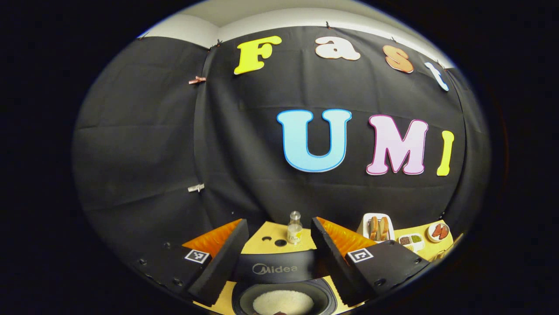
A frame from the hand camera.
[INFO] point (x=319, y=90) camera distance: 55 centimetres.
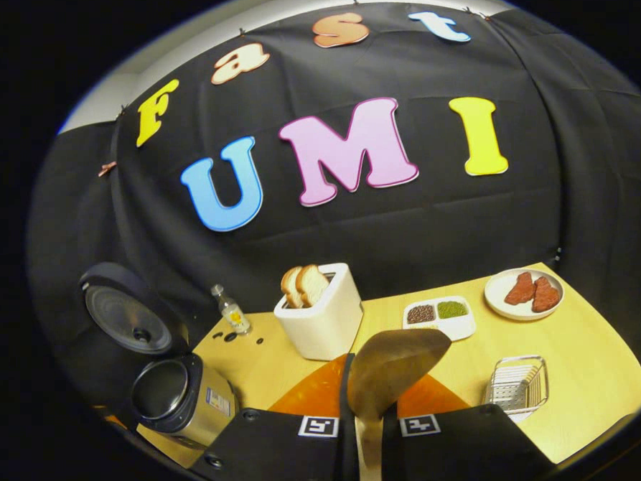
[INFO] the small bottle at (x=232, y=312) camera distance: 63 centimetres.
